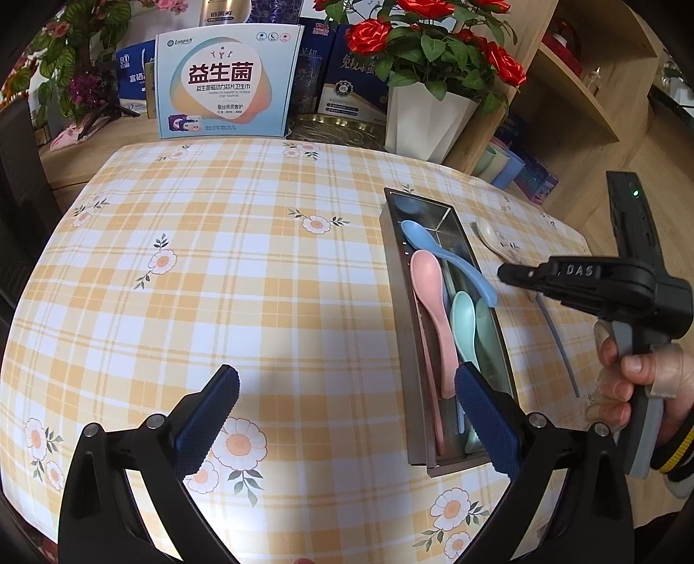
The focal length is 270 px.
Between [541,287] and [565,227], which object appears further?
[565,227]

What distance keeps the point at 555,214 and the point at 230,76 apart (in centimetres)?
89.5

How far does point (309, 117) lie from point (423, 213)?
0.41 m

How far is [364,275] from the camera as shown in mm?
262

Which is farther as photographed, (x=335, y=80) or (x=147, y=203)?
(x=335, y=80)

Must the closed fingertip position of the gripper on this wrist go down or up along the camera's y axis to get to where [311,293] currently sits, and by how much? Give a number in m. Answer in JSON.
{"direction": "up", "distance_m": 0.031}

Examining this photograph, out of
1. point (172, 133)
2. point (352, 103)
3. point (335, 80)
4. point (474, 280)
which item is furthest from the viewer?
point (352, 103)

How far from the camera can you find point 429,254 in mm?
269

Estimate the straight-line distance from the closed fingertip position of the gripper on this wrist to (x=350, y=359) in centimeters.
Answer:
8.0

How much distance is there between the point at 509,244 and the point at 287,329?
38.5 centimetres

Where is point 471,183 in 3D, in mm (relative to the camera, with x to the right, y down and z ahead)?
(249, -206, 456)

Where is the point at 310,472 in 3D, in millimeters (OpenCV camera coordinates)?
(-24, 125, 150)

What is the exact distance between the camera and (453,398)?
0.675 feet

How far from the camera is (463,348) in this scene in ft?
0.71

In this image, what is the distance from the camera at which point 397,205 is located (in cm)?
30.7

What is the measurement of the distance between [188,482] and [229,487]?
30 mm

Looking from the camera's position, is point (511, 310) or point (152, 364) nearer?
point (152, 364)

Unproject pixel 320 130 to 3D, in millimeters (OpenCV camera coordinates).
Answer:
(-55, -344, 508)

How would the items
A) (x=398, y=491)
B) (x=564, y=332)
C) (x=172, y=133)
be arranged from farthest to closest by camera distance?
1. (x=172, y=133)
2. (x=564, y=332)
3. (x=398, y=491)

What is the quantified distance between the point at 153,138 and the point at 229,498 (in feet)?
2.02

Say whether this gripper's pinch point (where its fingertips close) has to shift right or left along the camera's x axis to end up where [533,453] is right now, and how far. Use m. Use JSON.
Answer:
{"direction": "right", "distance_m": 0.051}

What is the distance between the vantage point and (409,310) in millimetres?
198

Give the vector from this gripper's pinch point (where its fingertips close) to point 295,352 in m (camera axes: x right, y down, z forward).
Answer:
(-0.038, 0.015, 0.069)

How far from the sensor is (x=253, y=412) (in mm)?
165

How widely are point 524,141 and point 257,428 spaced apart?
1.05 metres

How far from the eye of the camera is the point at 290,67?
33.7cm

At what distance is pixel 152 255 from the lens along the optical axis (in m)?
0.21
